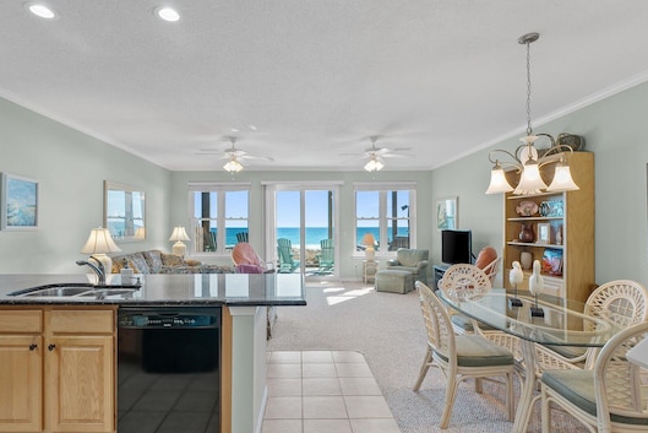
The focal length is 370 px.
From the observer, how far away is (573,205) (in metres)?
3.93

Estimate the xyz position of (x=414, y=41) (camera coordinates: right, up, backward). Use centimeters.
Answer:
(64, 124, -271)

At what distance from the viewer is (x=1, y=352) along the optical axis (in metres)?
1.99

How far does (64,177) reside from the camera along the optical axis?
4303 millimetres

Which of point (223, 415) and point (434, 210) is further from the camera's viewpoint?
point (434, 210)

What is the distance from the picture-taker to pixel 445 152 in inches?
270

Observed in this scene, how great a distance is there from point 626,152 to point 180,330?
408 cm

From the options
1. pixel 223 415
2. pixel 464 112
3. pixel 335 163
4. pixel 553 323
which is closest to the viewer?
pixel 223 415

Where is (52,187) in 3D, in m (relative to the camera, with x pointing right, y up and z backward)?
(-3.15, 0.34, -4.07)

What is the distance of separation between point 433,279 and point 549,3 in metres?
6.40

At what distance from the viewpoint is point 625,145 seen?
3.59 metres

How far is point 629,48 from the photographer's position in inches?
115

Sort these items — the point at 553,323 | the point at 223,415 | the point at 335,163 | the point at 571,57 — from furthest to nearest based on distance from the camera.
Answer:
the point at 335,163, the point at 571,57, the point at 553,323, the point at 223,415

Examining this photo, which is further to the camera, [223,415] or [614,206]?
[614,206]

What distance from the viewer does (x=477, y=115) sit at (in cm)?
459

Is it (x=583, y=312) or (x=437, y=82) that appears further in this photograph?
(x=437, y=82)

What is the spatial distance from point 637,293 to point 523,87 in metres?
2.04

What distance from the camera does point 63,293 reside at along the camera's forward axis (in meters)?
2.46

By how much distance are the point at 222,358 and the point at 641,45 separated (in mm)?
3662

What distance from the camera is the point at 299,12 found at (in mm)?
2309

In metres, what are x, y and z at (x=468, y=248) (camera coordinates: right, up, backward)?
(2.41, -0.55, -6.38)

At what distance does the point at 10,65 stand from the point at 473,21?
3.55m

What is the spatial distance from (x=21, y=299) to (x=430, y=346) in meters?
2.71
